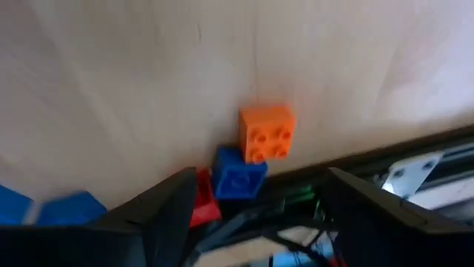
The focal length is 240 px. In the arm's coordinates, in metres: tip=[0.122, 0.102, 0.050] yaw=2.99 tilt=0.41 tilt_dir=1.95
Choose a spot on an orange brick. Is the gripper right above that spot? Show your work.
Orange brick: pixel (266, 132)
Spot straight below the gripper: (235, 106)
Offset right in the picture ≈ 0.016 m
Offset up in the picture ≈ -0.010 m
Picture right, in the arm's axes = (cos(yaw), sin(yaw)) = (cos(2.99), sin(2.99)) = (-0.989, 0.151)
Picture up, in the arm's axes = (-sin(yaw), cos(yaw)) = (-0.151, -0.989)
Move = offset right × picture right + offset up × picture up = 0.016 × (-0.989, 0.151) + (-0.010) × (-0.151, -0.989) = (-0.014, 0.012) m
New position = tip + move = (0.122, 0.102) + (-0.014, 0.012) = (0.108, 0.114) m
Distance to move = √((-0.014)² + 0.012²) = 0.018 m
Lined up (within 0.02 m)? 0.018 < 0.02, so yes
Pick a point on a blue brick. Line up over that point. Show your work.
Blue brick: pixel (238, 176)
Spot straight below the gripper: (235, 106)
Offset right in the picture ≈ -0.002 m
Offset up in the picture ≈ -0.045 m
Picture right, in the arm's axes = (cos(yaw), sin(yaw)) = (cos(2.99), sin(2.99)) = (-0.989, 0.151)
Picture up, in the arm's axes = (-sin(yaw), cos(yaw)) = (-0.151, -0.989)
Move = offset right × picture right + offset up × picture up = -0.002 × (-0.989, 0.151) + (-0.045) × (-0.151, -0.989) = (0.009, 0.044) m
New position = tip + move = (0.122, 0.102) + (0.009, 0.044) = (0.131, 0.146) m
Distance to move = √(0.009² + 0.044²) = 0.045 m
Lined up already (within 0.02 m)? 0.045 ≥ 0.02, so no
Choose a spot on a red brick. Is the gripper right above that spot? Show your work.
Red brick: pixel (205, 200)
Spot straight below the gripper: (235, 106)
Offset right in the picture ≈ -0.027 m
Offset up in the picture ≈ -0.056 m
Picture right, in the arm's axes = (cos(yaw), sin(yaw)) = (cos(2.99), sin(2.99)) = (-0.989, 0.151)
Picture up, in the arm's axes = (-sin(yaw), cos(yaw)) = (-0.151, -0.989)
Move = offset right × picture right + offset up × picture up = -0.027 × (-0.989, 0.151) + (-0.056) × (-0.151, -0.989) = (0.035, 0.051) m
New position = tip + move = (0.122, 0.102) + (0.035, 0.051) = (0.157, 0.153) m
Distance to move = √(0.035² + 0.051²) = 0.062 m
Lined up (within 0.02 m)? 0.062 ≥ 0.02, so no
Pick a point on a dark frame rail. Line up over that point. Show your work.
Dark frame rail: pixel (358, 161)
Spot straight below the gripper: (235, 106)
Offset right in the picture ≈ 0.109 m
Offset up in the picture ≈ -0.069 m
Picture right, in the arm's axes = (cos(yaw), sin(yaw)) = (cos(2.99), sin(2.99)) = (-0.989, 0.151)
Picture up, in the arm's axes = (-sin(yaw), cos(yaw)) = (-0.151, -0.989)
Move = offset right × picture right + offset up × picture up = 0.109 × (-0.989, 0.151) + (-0.069) × (-0.151, -0.989) = (-0.097, 0.085) m
New position = tip + move = (0.122, 0.102) + (-0.097, 0.085) = (0.025, 0.187) m
Distance to move = √((-0.097)² + 0.085²) = 0.129 m
Lined up already (within 0.02 m)? 0.129 ≥ 0.02, so no
